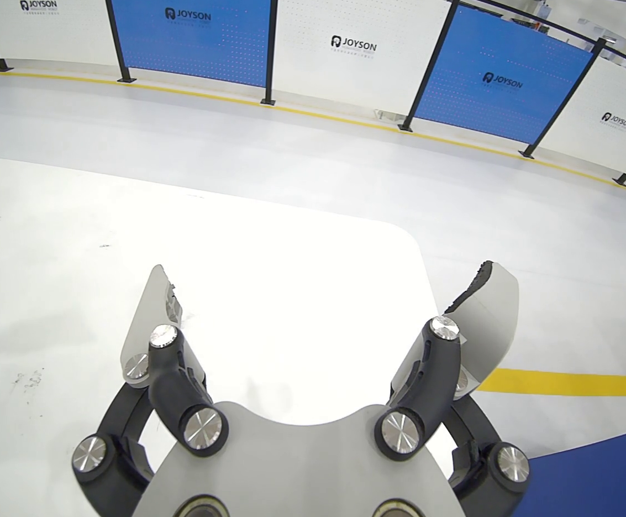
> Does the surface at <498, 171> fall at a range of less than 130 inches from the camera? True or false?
True.
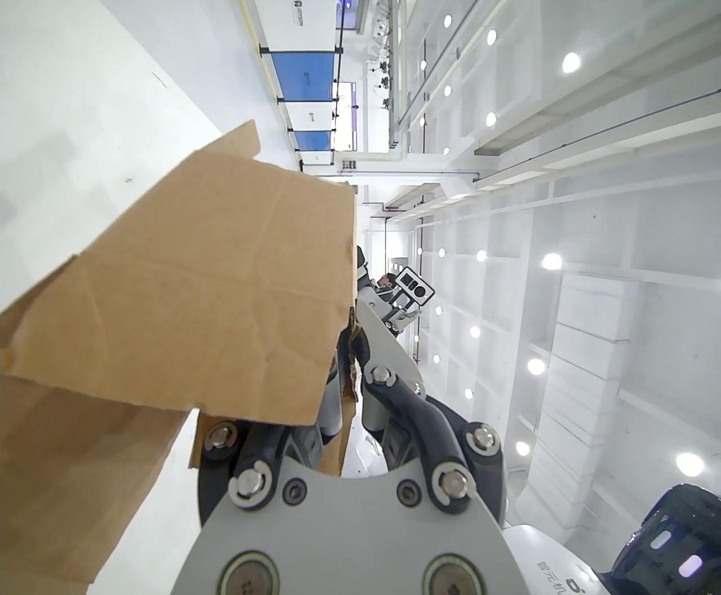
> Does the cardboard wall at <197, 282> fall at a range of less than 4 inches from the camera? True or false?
True.
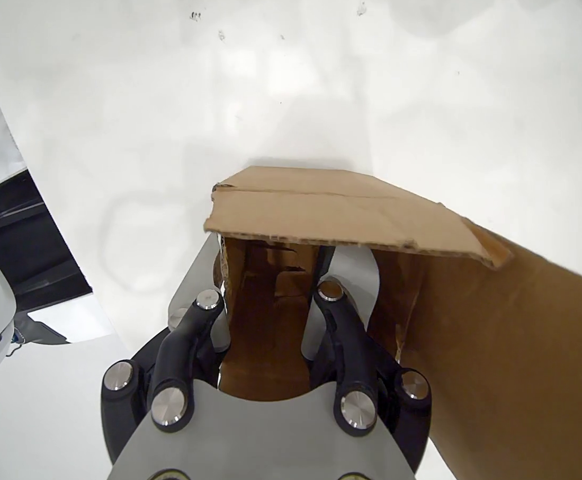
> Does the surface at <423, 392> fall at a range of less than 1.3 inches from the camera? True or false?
False.
